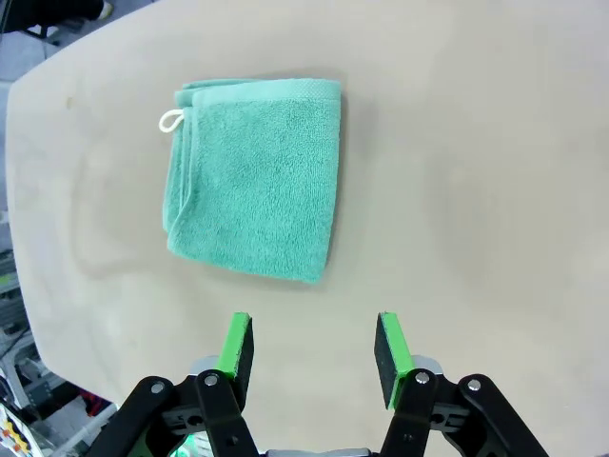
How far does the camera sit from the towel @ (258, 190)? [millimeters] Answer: ~323 millimeters.
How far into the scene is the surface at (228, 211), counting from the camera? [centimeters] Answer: ~33.4 centimeters.
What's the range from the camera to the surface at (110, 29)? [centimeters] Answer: ~35.9 centimeters.
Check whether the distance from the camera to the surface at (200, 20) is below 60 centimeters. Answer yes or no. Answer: Yes.
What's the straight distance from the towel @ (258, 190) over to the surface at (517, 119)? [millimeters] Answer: ~250 millimeters.
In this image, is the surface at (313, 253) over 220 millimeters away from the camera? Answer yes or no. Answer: Yes.
